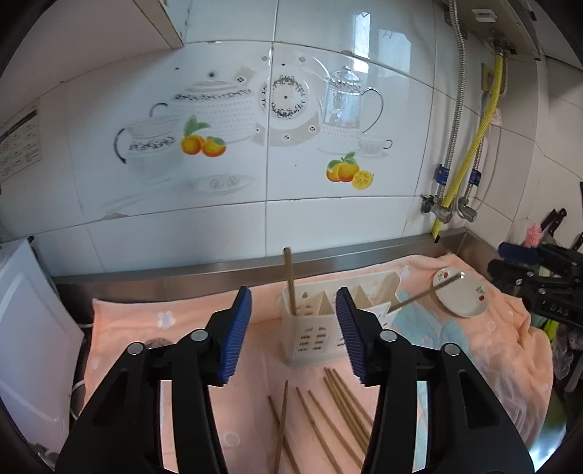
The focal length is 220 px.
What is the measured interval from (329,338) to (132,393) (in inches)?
11.74

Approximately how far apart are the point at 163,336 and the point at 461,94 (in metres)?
0.749

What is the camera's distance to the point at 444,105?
1.134 feet

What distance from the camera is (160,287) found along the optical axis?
13.59 inches

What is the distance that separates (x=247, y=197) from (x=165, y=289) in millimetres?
224

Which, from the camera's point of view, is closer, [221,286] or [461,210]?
[221,286]

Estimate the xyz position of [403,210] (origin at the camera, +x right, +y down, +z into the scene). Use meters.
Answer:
(0.246, -0.056, 0.461)

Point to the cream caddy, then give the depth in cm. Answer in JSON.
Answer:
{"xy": [310, 339], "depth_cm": 29.6}

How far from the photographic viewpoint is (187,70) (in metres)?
0.212

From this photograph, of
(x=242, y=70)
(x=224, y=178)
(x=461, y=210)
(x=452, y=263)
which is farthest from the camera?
(x=452, y=263)

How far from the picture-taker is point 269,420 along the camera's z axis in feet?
0.805

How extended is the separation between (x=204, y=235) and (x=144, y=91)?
0.249 m

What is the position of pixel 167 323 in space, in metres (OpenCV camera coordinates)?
(-0.242, 0.168, 0.358)

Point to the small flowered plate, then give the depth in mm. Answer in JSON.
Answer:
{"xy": [461, 298], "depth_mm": 454}

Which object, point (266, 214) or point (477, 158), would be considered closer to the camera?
point (266, 214)

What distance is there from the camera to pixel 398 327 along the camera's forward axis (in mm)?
412

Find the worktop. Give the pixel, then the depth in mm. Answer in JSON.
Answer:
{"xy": [164, 280], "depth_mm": 342}

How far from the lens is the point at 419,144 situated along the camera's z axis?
1.252 feet

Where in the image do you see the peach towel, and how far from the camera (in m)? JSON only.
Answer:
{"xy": [182, 328], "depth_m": 0.356}

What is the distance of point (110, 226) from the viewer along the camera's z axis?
0.281 m

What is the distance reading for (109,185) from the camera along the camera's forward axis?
0.822ft
